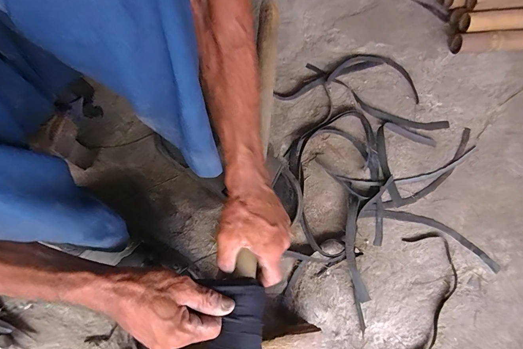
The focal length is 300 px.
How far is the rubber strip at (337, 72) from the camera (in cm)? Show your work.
Opposite edges: (274, 92), (417, 93)
True span ≈ 28.9 cm
Span in the image = √((417 - 274)² + (93 - 92)²) = 143 px
Distance = focal length · true span / span in the image = 300 · 28.9 / 143 = 60.6 cm
